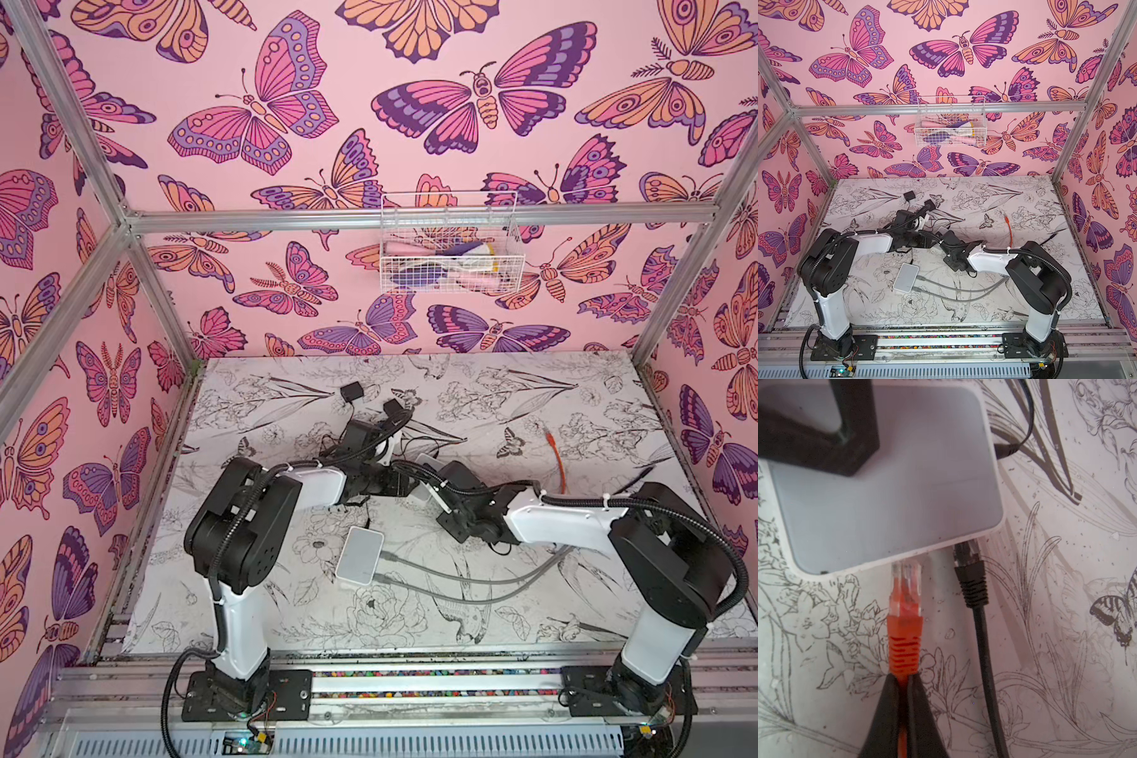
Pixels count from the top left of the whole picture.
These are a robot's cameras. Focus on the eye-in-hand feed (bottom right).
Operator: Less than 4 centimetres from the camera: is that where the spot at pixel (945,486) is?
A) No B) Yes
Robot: A
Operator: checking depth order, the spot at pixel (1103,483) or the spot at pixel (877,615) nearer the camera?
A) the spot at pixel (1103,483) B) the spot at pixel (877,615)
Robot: B
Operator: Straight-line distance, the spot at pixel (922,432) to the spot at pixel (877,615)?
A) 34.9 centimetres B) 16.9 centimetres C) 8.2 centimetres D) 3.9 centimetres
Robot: C
